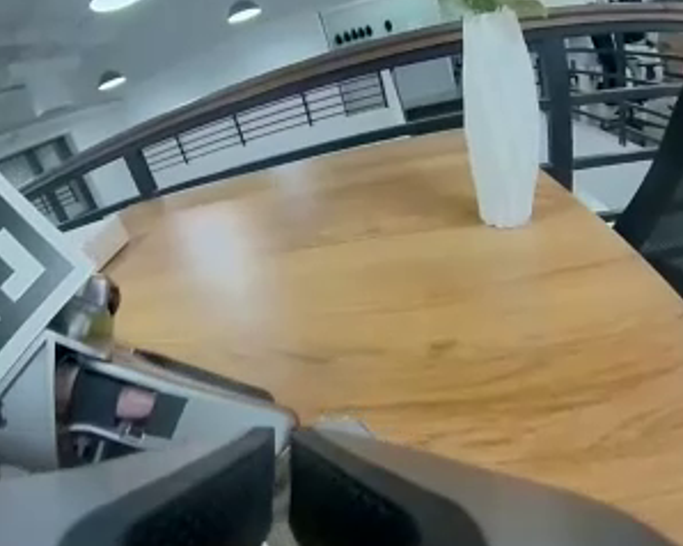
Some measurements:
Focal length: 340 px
<question>What's the distance to the spot at (432, 294) from the camera position in cm?</question>
<answer>30.1 cm or so.</answer>
<question>What is the true 3D distance from the spot at (413, 166) to the spot at (402, 205) in cm?</question>
<answer>approx 16.7 cm</answer>
<question>What distance is there between the spot at (432, 294) and the spot at (177, 388) in cm?</question>
<answer>22.4 cm or so.</answer>
<question>Work out how far the spot at (413, 166) is from the camera's viewpoint. Measure in cm.</question>
<answer>Depth: 59.8 cm.</answer>
